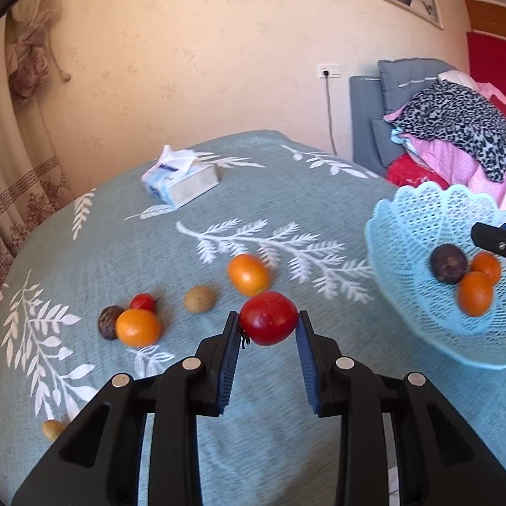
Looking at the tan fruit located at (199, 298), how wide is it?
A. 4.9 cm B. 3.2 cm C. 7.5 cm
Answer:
B
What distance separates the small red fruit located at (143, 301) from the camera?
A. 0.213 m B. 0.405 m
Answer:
A
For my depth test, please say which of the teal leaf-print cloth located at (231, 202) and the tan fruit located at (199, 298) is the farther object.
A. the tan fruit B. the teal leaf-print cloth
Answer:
B
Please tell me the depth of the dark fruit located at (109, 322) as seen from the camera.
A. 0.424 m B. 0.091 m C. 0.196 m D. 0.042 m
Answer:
C
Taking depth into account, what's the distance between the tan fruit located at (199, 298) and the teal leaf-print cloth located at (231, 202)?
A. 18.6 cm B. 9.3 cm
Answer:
A
